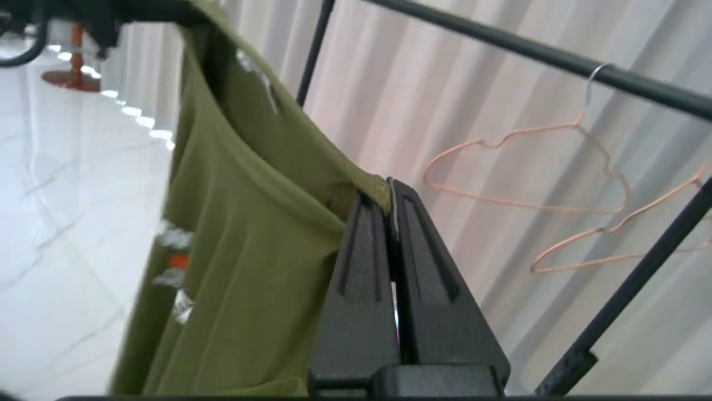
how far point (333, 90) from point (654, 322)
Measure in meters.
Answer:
1.339
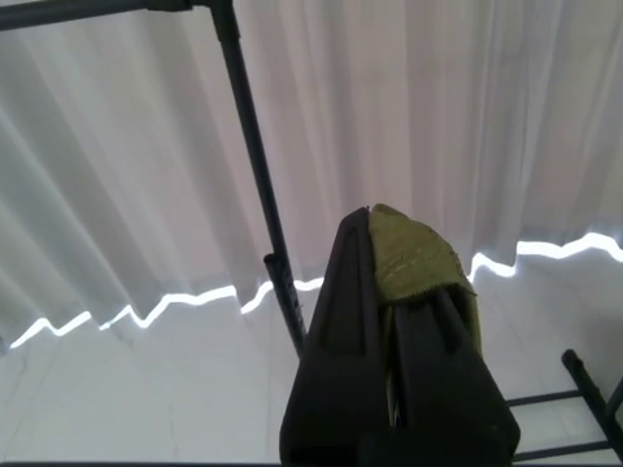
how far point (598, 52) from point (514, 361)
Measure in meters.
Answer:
0.896
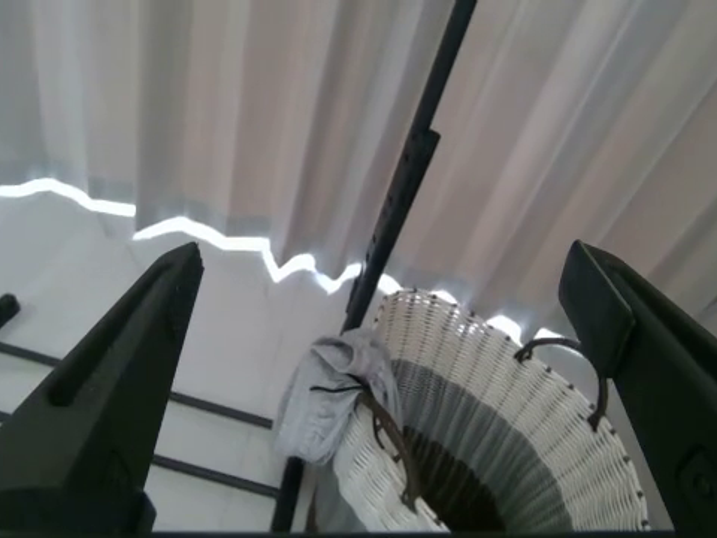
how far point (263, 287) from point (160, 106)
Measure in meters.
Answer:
0.530
